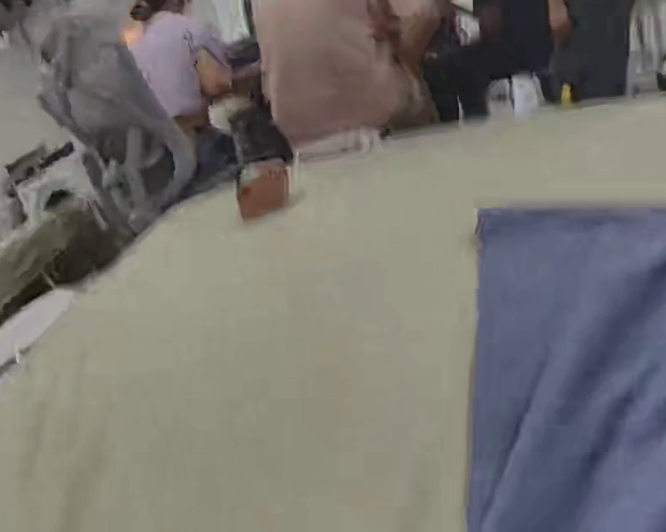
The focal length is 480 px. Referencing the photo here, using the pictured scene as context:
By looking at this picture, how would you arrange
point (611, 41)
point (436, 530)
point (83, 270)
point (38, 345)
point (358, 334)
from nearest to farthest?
1. point (436, 530)
2. point (358, 334)
3. point (38, 345)
4. point (611, 41)
5. point (83, 270)

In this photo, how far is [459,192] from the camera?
0.626m

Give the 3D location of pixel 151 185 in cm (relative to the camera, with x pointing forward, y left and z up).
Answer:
(159.1, 62.0, 28.3)

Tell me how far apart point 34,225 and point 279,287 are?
164.1 centimetres

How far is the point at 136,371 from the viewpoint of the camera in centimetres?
50.2

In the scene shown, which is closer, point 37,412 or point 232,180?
point 37,412

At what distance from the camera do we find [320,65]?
4.269 ft

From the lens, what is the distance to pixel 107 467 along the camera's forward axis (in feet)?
1.204

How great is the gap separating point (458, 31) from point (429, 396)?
1.843m

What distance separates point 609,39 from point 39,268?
2015 millimetres

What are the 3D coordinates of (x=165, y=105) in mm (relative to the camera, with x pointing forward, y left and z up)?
(1616, 598, 566)

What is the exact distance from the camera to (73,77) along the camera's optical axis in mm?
1349

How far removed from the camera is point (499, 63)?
1782 millimetres

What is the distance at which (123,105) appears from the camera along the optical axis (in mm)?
1431

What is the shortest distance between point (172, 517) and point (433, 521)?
0.181 metres

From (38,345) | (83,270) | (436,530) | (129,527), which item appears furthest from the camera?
(83,270)

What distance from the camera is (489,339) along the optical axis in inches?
12.49

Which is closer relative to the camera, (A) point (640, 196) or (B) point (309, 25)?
(A) point (640, 196)

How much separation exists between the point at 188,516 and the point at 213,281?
15.37 inches

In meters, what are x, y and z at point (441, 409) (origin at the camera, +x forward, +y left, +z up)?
(0.291, -0.067, -0.090)

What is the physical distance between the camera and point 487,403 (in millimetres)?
268

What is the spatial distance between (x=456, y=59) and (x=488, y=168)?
4.541ft

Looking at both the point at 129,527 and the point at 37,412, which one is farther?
the point at 37,412
